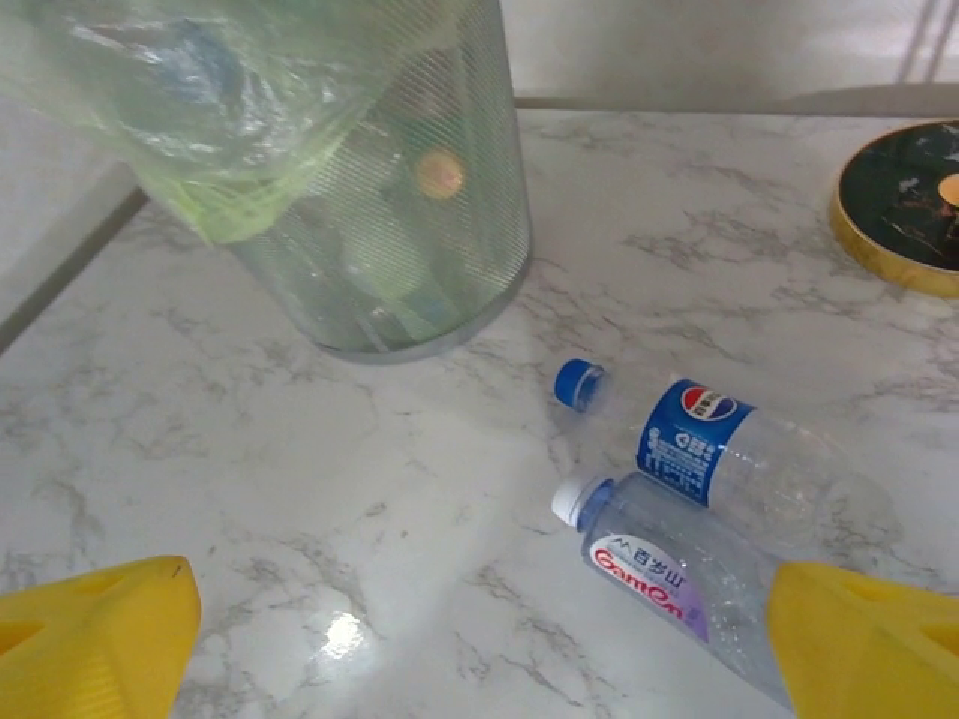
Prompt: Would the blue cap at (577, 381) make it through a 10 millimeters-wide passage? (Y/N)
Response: N

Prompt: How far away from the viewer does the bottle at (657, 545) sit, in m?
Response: Approx. 0.271 meters

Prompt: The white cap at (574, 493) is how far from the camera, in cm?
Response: Approx. 30.7 centimeters

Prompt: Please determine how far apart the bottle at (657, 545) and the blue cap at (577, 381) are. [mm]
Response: Approx. 114 millimeters

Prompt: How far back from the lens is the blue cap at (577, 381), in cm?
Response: Approx. 35.6 centimeters

